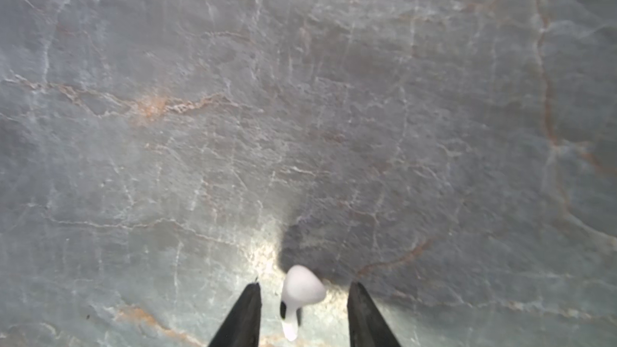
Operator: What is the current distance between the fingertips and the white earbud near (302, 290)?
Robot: 0.1 inches.
